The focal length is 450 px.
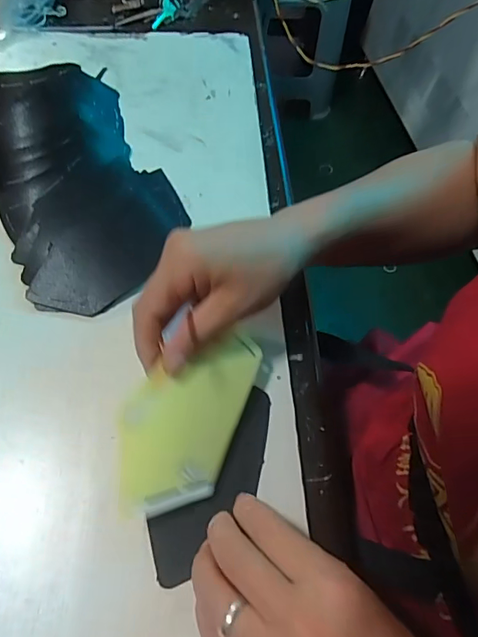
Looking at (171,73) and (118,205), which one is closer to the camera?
(118,205)

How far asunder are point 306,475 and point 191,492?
3.28 inches

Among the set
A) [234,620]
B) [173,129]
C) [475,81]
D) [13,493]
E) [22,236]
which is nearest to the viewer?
[234,620]

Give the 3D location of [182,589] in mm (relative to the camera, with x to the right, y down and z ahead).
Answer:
(-35, 158, 265)

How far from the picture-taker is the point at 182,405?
0.926ft

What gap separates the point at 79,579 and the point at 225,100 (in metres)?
0.458

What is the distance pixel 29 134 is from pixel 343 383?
0.383 metres

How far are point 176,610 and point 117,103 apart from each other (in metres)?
0.453

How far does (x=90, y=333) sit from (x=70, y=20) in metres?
0.449

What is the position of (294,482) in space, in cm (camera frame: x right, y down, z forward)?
(3.4, 10.7, 30.6)

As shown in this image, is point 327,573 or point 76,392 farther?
point 76,392

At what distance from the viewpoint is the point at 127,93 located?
46.6 centimetres

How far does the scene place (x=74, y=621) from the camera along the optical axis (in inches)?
9.90

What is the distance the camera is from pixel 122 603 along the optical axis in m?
0.259

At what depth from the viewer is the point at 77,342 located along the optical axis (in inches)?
13.06

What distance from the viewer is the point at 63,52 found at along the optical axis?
0.496m

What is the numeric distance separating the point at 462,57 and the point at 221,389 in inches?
50.39

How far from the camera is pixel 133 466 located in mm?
260

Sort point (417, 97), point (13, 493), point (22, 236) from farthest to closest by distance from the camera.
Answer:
point (417, 97)
point (22, 236)
point (13, 493)

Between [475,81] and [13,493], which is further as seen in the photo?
[475,81]

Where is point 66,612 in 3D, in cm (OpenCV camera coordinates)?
(-10.1, 16.9, 25.2)

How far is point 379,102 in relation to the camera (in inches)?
66.12

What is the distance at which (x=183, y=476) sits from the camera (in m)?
0.272
